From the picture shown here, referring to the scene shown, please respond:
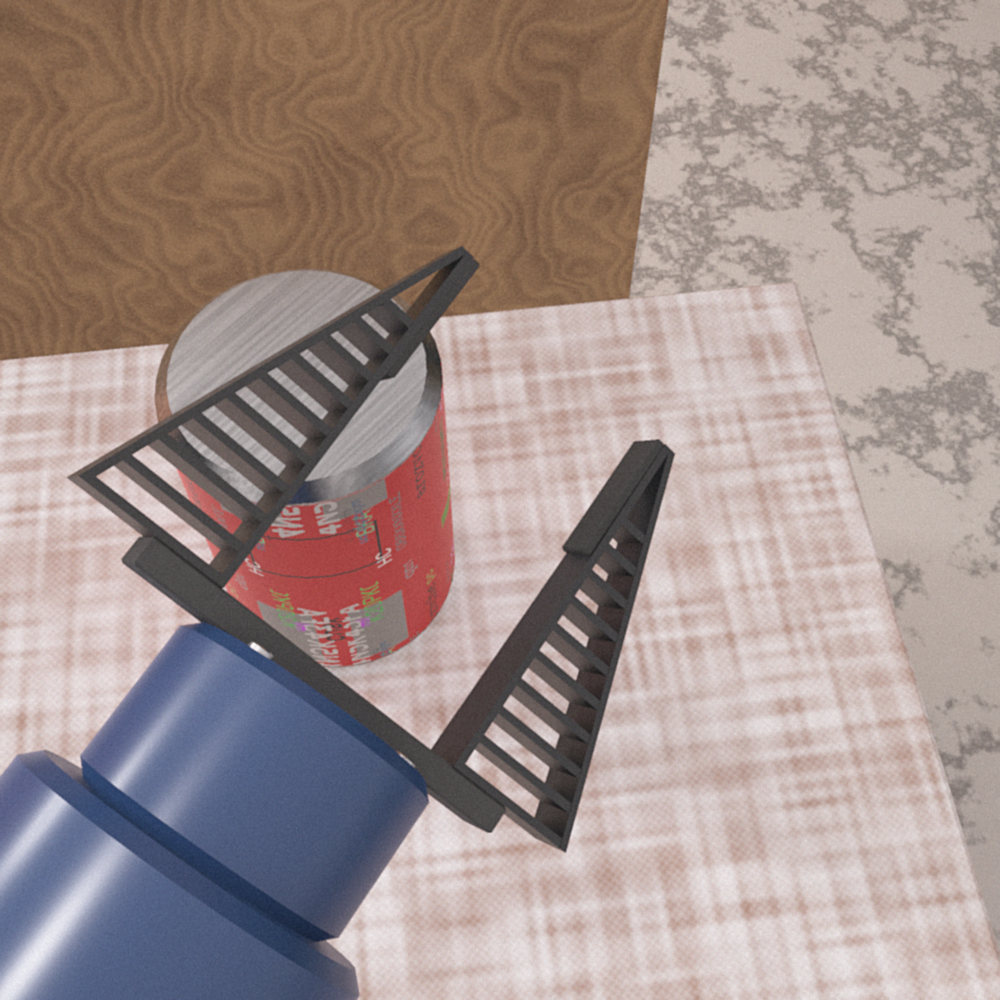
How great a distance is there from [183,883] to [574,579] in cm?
9.9

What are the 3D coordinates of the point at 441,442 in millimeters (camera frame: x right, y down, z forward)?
(-16, -15, 346)

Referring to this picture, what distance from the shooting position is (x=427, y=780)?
24.4cm

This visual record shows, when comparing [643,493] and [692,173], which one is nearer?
[643,493]

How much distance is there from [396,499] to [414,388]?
0.03 m

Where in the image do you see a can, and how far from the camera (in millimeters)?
(361, 499), 323 millimeters

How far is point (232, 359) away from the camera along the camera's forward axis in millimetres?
334

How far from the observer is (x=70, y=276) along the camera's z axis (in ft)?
2.67

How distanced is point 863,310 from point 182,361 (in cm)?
103.4

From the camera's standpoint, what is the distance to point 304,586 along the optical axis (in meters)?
0.36

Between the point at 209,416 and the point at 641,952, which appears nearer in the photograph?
the point at 209,416

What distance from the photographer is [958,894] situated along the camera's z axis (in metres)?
0.37

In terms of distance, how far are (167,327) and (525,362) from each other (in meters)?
0.47

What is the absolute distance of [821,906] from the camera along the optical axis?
373 mm

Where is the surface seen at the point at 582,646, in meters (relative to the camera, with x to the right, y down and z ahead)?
(0.016, 0.029, 0.260)

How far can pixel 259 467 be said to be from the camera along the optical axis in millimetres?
230

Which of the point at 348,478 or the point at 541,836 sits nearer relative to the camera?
the point at 541,836

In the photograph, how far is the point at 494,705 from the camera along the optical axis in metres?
0.25
